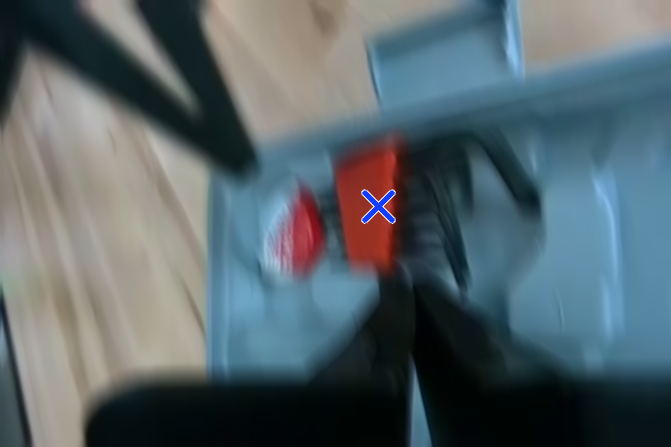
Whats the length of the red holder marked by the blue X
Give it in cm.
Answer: 3.4
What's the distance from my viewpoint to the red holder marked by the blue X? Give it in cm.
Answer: 11.2
